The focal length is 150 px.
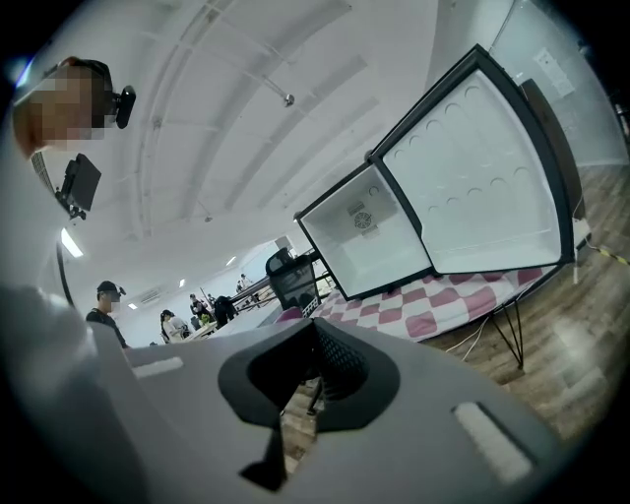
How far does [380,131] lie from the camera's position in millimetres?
3341

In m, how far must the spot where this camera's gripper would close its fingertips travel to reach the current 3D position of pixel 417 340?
0.47

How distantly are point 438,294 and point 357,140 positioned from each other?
472.3 centimetres

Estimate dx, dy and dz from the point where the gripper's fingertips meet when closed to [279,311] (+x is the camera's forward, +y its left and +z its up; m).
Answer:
(1.265, 0.352, -0.563)

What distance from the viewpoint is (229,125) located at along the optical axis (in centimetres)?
204.7

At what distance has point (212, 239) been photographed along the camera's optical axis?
3.99 m

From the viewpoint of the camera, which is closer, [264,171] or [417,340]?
[417,340]

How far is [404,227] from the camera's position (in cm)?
67.8

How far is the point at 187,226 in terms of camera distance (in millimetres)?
3335

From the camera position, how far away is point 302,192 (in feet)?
16.45

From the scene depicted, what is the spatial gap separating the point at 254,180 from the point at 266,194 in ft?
2.80

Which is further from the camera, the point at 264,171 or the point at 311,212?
the point at 264,171

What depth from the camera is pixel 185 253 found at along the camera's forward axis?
346.5 centimetres

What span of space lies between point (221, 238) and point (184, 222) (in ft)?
3.97

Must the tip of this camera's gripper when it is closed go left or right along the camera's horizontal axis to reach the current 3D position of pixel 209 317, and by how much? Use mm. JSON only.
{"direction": "left", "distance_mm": 2591}

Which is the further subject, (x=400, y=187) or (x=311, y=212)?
(x=311, y=212)

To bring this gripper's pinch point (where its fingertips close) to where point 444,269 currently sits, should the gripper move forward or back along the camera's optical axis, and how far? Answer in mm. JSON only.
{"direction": "forward", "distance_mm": 254}

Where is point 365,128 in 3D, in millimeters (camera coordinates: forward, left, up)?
(3418, -1414, 3410)

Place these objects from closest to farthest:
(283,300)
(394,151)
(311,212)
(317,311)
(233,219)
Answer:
(394,151), (311,212), (317,311), (283,300), (233,219)

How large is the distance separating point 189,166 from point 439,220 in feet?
12.74

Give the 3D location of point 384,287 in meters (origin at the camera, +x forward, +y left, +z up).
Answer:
(0.600, -0.298, -0.170)

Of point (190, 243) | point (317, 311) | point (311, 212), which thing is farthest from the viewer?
point (190, 243)

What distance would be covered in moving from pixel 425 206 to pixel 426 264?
0.25m

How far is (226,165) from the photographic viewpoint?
2.89m

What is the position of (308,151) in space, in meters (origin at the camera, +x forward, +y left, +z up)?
(3.771, 0.201, 2.771)

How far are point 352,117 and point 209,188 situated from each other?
4.16 metres

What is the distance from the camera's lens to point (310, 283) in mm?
1179
